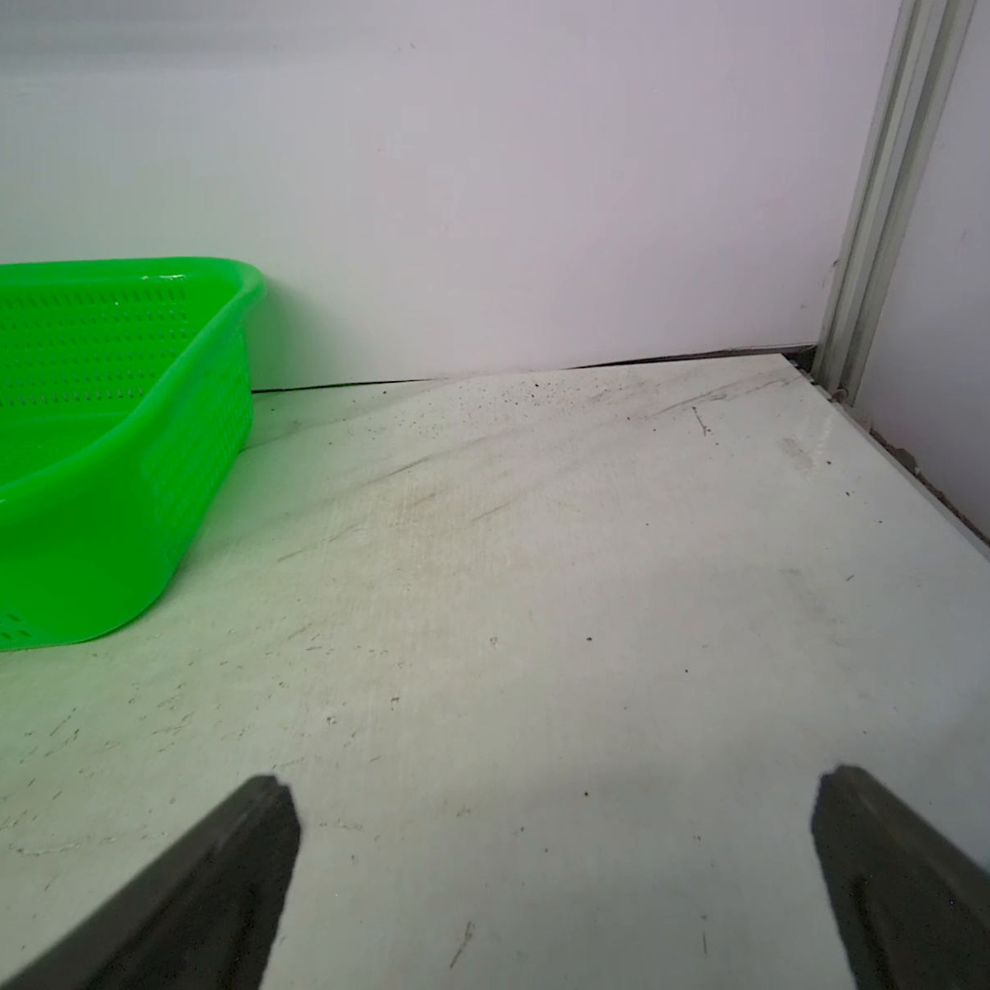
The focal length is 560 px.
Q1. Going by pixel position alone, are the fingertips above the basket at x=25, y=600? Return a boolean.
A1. False.

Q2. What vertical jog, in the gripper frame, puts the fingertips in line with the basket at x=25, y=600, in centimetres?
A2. It's 5.7 cm down.

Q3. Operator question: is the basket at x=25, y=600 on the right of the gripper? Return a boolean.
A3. false

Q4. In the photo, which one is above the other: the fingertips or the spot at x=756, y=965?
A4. In the photo, the fingertips are above the spot at x=756, y=965.

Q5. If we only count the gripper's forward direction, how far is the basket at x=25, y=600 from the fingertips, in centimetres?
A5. Close to 12.5 cm.

